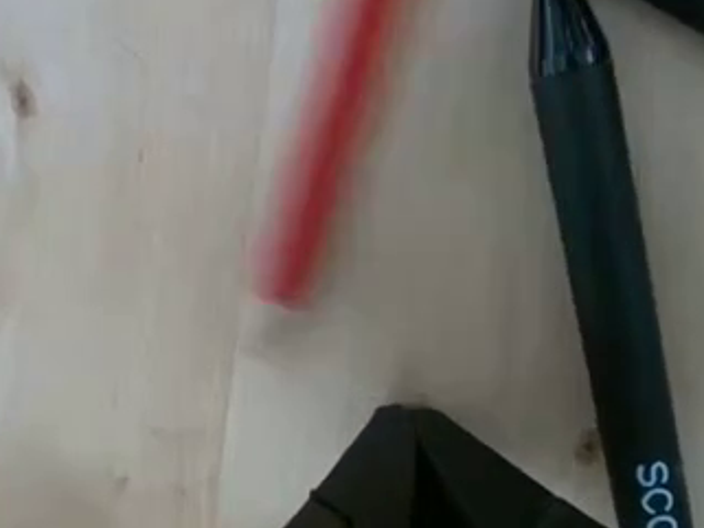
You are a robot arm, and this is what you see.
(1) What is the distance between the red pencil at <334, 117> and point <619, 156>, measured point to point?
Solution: 3.7 cm
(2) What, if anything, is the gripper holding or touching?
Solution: Nothing
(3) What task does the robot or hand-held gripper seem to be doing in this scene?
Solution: It seems to be moving in to pick up a writing tool from the table.
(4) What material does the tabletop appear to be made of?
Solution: Wood
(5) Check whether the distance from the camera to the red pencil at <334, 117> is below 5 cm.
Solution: No
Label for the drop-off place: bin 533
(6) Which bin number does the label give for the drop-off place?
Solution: Bin 533
